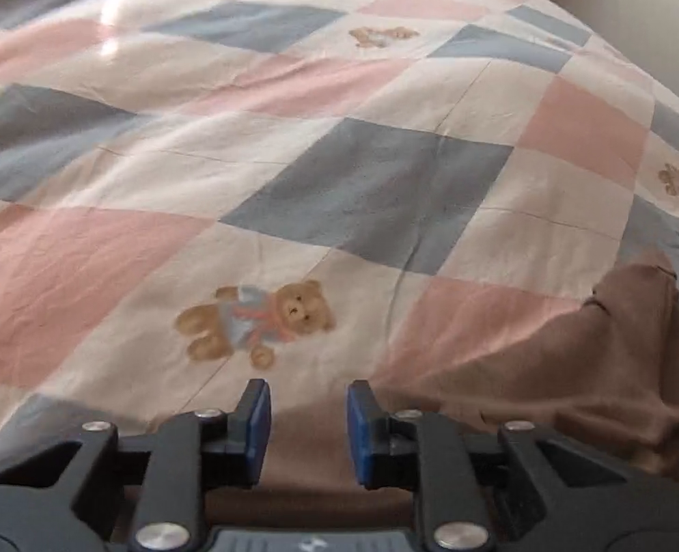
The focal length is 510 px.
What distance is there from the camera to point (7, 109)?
1.058 ft

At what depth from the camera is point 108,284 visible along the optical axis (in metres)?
0.250

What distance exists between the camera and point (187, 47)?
42.8 cm

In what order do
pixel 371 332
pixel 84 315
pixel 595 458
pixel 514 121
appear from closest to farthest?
1. pixel 595 458
2. pixel 84 315
3. pixel 371 332
4. pixel 514 121

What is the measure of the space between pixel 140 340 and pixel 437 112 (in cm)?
29.1

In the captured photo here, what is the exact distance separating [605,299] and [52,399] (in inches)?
12.71

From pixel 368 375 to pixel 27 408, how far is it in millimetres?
174

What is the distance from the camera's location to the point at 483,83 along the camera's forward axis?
0.427 meters

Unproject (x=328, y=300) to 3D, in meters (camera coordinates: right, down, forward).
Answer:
(-0.006, 0.014, 0.282)

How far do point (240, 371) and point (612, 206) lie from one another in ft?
1.115

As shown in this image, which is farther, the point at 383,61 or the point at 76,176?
the point at 383,61

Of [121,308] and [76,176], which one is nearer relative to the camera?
[121,308]

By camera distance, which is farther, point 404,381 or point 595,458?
point 404,381

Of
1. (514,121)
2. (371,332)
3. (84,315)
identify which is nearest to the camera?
(84,315)

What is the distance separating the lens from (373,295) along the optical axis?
0.295 m

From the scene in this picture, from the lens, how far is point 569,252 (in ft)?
1.178

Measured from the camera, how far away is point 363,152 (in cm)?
35.9

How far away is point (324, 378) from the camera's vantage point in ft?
0.832

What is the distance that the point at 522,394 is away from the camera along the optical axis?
25.8 centimetres

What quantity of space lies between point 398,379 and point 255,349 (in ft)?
0.254

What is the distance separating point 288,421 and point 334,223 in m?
0.134

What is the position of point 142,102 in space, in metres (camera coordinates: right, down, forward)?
(-0.154, -0.137, 0.366)

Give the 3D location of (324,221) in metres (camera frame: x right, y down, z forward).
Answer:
(-0.009, -0.033, 0.314)
